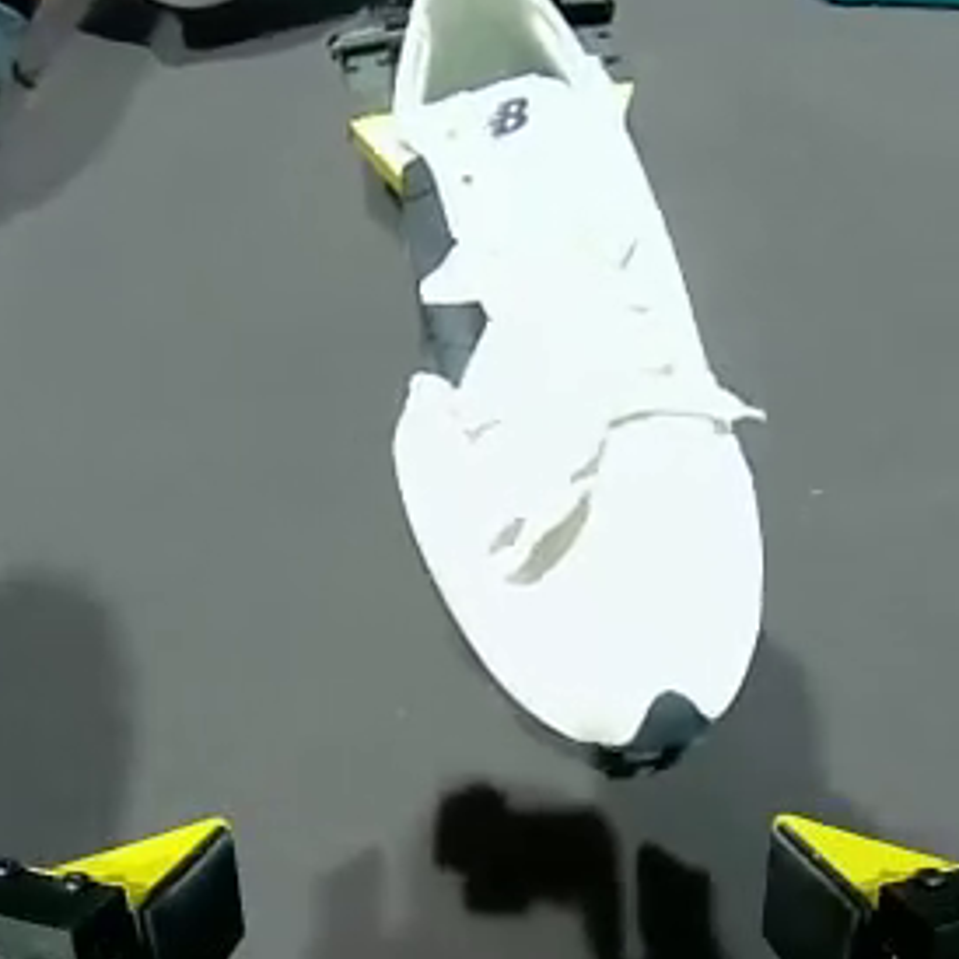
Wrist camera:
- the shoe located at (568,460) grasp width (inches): 3.7
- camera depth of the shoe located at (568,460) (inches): 7.7
